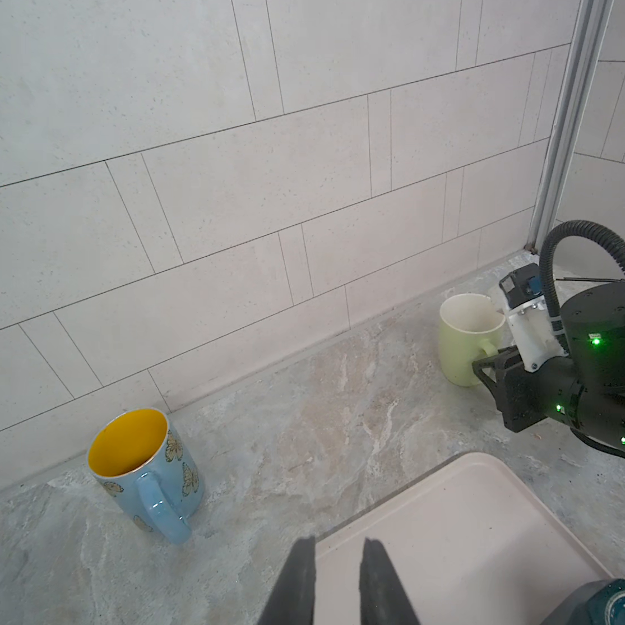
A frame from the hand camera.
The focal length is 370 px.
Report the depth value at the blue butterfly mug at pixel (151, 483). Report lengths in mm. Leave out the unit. 366
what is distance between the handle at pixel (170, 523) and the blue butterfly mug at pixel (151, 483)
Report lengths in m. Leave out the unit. 0.04
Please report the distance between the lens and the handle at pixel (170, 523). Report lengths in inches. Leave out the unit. 14
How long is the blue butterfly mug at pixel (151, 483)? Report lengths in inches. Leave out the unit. 5
